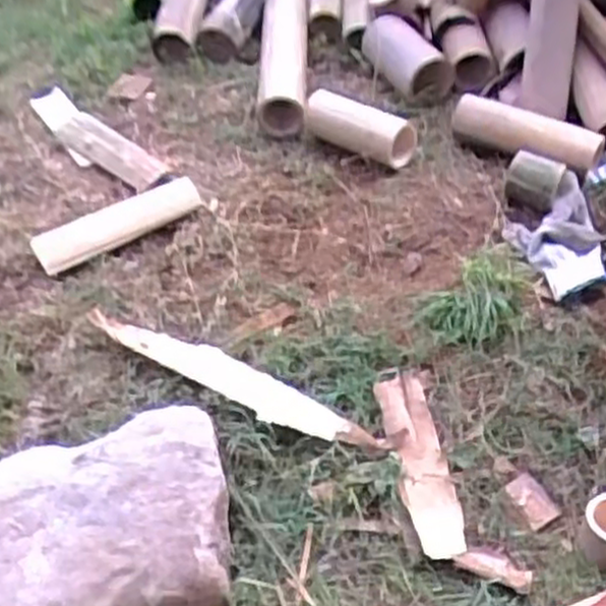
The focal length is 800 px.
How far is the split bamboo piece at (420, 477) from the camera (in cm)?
82.1
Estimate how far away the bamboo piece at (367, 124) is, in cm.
107.6
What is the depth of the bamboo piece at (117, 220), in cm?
96.5
